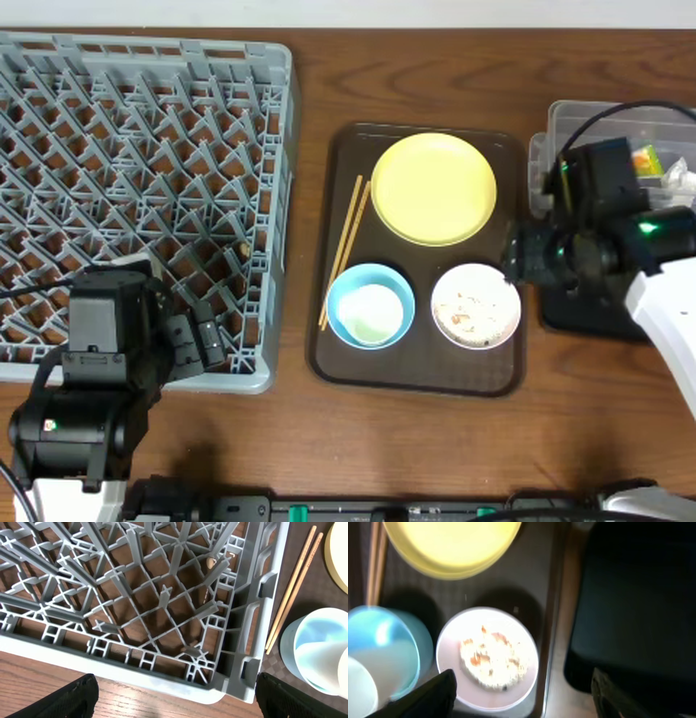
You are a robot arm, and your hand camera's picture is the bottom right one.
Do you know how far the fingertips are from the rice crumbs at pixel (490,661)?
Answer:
About 144 mm.
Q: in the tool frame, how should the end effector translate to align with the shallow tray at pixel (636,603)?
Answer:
Right 137 mm, up 1 mm.
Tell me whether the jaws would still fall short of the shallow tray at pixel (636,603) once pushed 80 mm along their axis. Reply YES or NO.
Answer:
YES.
